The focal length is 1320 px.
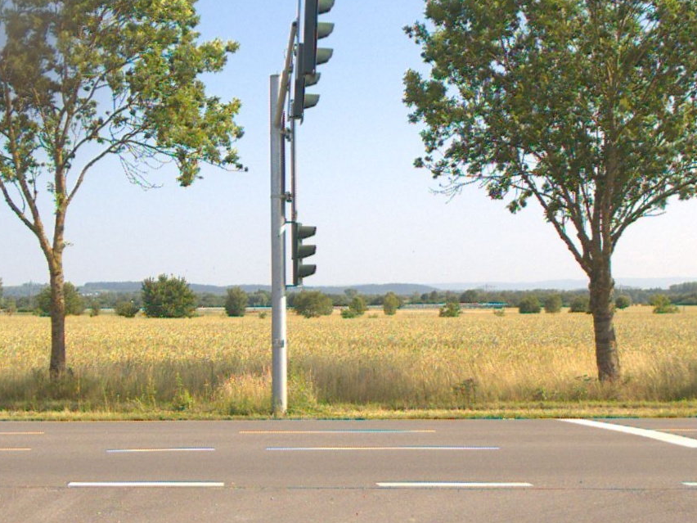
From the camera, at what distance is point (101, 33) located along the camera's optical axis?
3643cm

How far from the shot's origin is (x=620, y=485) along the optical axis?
1276cm

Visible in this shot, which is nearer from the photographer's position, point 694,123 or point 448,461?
point 448,461

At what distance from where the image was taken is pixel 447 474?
1363cm

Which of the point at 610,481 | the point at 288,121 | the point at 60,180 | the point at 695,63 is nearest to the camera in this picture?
the point at 610,481

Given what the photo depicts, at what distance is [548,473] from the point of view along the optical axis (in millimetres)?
13964

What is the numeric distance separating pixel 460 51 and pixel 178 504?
1087 inches

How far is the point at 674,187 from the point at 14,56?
55.0ft

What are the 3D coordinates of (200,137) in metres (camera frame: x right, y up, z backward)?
(-3.74, 3.00, -33.29)

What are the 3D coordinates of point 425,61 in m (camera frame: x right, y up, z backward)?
(2.15, 5.32, -37.49)

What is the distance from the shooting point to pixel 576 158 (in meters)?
33.6

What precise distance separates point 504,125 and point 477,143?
2.49 m

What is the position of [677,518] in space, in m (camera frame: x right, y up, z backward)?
(2.60, -1.94, -10.56)

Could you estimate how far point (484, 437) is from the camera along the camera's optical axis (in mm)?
18572

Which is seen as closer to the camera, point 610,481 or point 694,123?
point 610,481

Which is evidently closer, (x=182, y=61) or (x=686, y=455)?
(x=686, y=455)

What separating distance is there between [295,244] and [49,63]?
39.9ft

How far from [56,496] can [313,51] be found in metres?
9.23

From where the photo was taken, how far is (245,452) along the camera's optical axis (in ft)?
52.9

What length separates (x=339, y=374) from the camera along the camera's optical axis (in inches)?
1430

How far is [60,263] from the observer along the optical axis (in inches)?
1294

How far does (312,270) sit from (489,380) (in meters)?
10.0

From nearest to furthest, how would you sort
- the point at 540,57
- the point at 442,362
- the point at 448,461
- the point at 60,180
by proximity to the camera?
the point at 448,461, the point at 60,180, the point at 540,57, the point at 442,362
